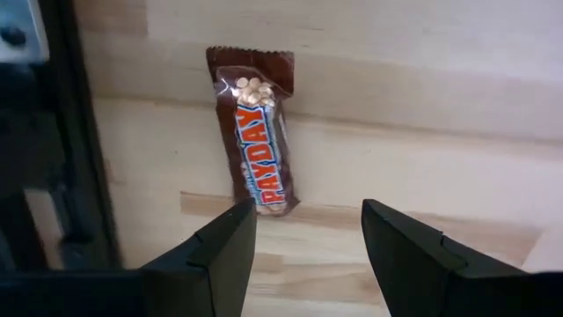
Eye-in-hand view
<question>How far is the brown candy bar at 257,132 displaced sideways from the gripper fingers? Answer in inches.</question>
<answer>0.9 to the left</answer>
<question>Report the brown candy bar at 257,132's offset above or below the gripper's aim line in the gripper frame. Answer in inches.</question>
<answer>0.9 up</answer>
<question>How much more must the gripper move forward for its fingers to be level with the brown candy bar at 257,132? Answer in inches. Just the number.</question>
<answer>1.4</answer>
